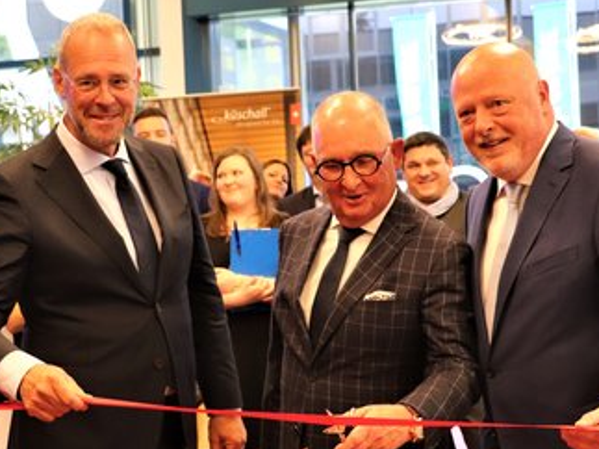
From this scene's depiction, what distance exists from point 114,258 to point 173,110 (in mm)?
5714

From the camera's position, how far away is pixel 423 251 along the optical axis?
104 inches

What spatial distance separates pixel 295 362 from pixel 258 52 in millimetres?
6102

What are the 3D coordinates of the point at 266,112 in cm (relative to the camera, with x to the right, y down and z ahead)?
(-22, -74, 804)

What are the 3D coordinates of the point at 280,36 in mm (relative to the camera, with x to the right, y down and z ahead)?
(-131, -1331, 8593)

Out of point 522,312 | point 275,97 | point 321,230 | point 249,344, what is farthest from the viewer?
point 275,97

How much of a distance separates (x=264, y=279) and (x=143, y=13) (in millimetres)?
6024

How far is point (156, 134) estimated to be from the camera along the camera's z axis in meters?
5.85

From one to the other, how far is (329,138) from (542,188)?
49cm

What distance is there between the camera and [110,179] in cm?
269

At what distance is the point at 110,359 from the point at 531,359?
0.88m

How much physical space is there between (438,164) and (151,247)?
9.62 feet

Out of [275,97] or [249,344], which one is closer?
[249,344]

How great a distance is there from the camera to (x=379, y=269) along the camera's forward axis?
8.69 ft

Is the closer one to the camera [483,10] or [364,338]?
[364,338]

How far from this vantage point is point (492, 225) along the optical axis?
264 centimetres

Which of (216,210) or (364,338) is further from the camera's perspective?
(216,210)

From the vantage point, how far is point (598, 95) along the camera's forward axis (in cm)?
811

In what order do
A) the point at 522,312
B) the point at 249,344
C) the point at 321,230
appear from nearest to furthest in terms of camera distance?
the point at 522,312, the point at 321,230, the point at 249,344

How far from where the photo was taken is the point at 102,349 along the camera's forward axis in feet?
8.41

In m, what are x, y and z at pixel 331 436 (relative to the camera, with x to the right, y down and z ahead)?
(0.07, 0.47, 2.66)

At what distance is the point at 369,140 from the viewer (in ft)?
8.69

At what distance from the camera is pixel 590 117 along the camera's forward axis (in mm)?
8092
